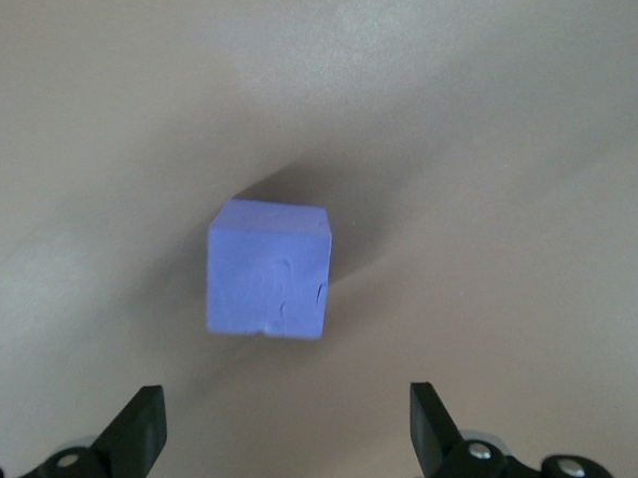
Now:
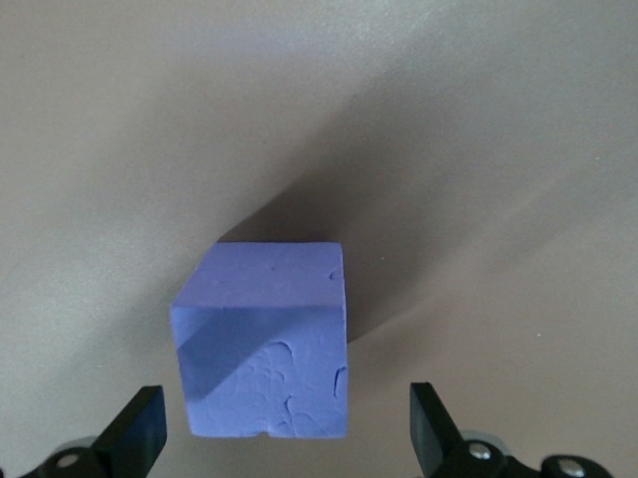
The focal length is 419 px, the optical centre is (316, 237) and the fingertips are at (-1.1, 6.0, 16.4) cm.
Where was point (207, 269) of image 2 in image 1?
[229, 212]
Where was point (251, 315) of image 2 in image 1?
[266, 238]
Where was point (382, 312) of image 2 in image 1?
[352, 263]
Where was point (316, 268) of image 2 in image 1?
[309, 218]
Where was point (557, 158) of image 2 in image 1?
[481, 162]
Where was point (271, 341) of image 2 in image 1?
[278, 259]
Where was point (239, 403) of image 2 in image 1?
[248, 305]
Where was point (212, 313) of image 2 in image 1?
[238, 234]
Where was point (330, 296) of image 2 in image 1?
[322, 232]
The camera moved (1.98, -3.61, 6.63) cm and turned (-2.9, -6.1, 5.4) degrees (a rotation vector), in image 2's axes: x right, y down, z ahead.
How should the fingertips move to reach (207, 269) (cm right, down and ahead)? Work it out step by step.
Same point in image 1: (229, 212)
Lens distortion: small
With the camera's turn undone = (229, 212) rotated by (2.9, 6.1, -5.4) degrees = (271, 197)
Parallax in y = 197 - 269 = -72 px
Pixels from centre = 197 - 237 = -40 px
Depth = (focal length * move down - pixels from centre * move ahead) / parallax = (419 * (-3.61) - (-40) * 6.63) / (-72) = (-1512.59 - (-265.2)) / (-72) = -1247.39 / (-72) = 17.3 cm
Right of the camera = (x - centre x) * depth / focal length = (207 - 316) * 17.3 / 419 = -4.5 cm
Down from the camera = (y - centre y) * depth / focal length = (269 - 237) * 17.3 / 419 = 1.3 cm
Offset = (right, down, depth) - fingertips = (-4.5, 1.3, 17.3) - (-1.1, 6.0, 16.4) = (-3.4, -4.7, 0.9) cm
Between the fingers? no
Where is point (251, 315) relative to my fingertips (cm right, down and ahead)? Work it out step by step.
Same point in image 1: (266, 238)
Lens distortion: small
With the camera's turn undone = (266, 238) rotated by (2.9, 6.1, -5.4) degrees = (310, 219)
Parallax in y = 219 - 315 = -96 px
Pixels from centre = 219 - 237 = -18 px
Depth = (focal length * move down - pixels from centre * move ahead) / parallax = (419 * (-3.61) - (-18) * 6.63) / (-96) = (-1512.59 - (-119.34)) / (-96) = -1393.25 / (-96) = 14.5 cm
Right of the camera = (x - centre x) * depth / focal length = (251 - 316) * 14.5 / 419 = -2.2 cm
Down from the camera = (y - centre y) * depth / focal length = (315 - 237) * 14.5 / 419 = 2.7 cm
Offset = (right, down, depth) - fingertips = (-2.2, 2.7, 14.5) - (-1.1, 6.0, 16.4) = (-1.1, -3.3, -1.9) cm
Between the fingers? no
